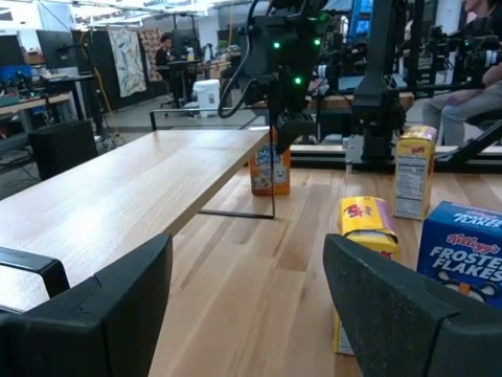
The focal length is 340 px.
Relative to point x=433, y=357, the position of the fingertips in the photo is higher.
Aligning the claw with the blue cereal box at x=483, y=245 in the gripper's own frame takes 18.2 centimetres to the right and 6.6 centimetres down.
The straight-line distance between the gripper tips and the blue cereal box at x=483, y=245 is 23.0 centimetres.
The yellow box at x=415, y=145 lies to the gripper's right.
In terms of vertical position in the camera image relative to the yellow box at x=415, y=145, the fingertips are further down.
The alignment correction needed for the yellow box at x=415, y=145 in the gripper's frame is 25.7 centimetres to the right and 4.3 centimetres down.
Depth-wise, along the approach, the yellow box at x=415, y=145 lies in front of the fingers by 36.5 centimetres.
